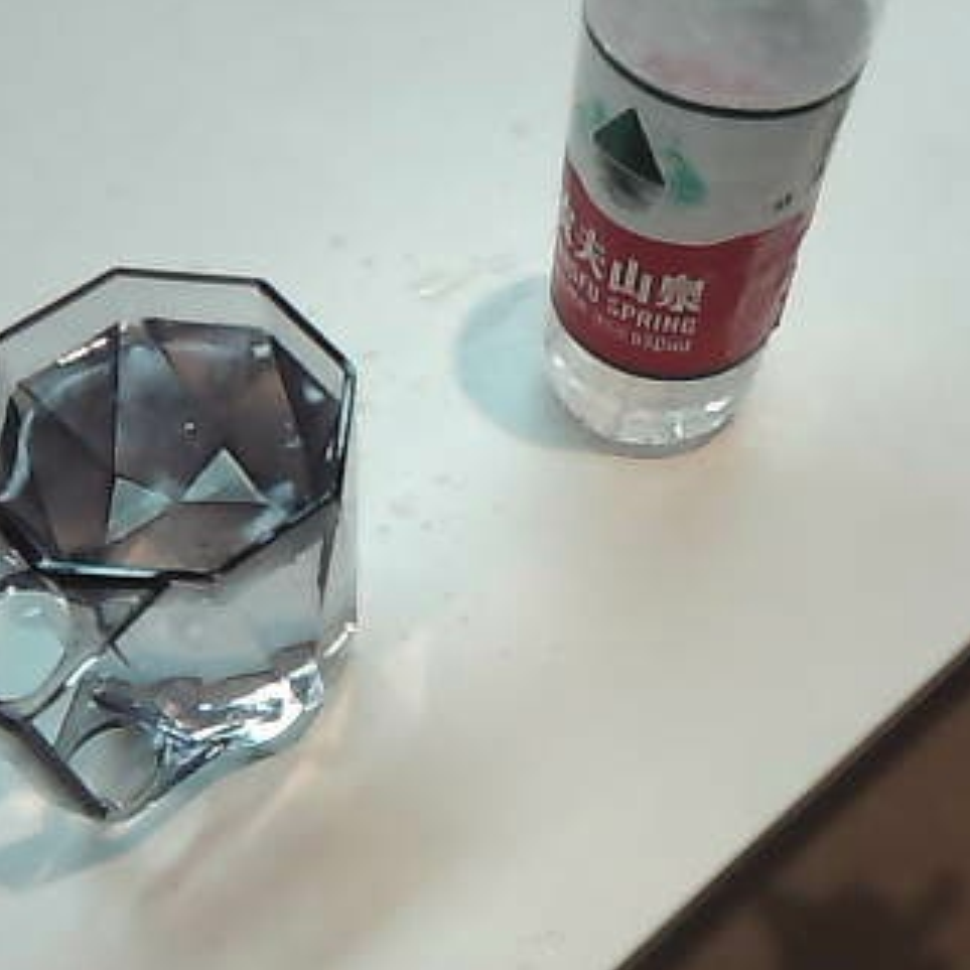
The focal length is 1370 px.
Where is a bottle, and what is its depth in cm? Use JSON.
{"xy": [726, 28], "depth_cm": 29.1}
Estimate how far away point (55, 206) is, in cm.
44.3
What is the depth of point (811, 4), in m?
0.288
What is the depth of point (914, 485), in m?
0.407
